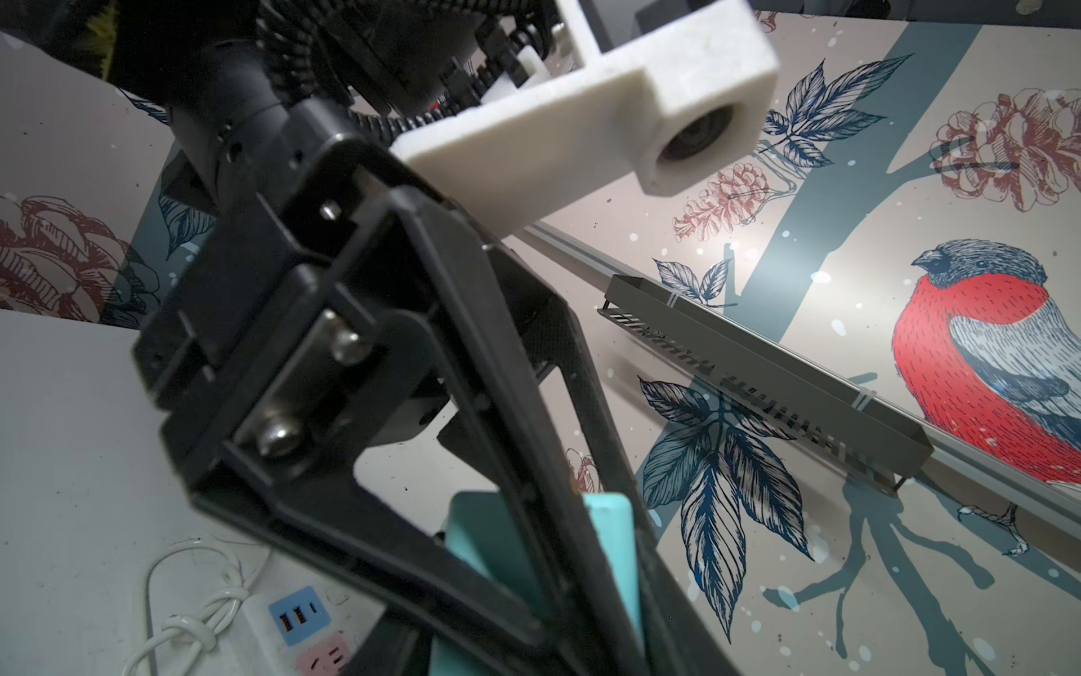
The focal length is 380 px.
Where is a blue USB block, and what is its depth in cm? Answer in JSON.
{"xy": [298, 613], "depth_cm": 28.6}
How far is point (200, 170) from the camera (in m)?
0.114
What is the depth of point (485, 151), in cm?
8.8
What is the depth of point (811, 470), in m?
0.544
